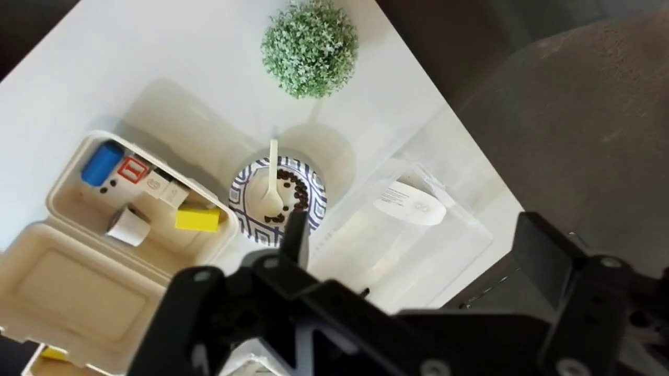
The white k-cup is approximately 0.053 meters in width.
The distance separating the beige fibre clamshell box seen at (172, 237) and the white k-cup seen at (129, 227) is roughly 0.075 meters.
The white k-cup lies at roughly 0.559 meters from the camera.
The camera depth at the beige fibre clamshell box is 0.620 meters.
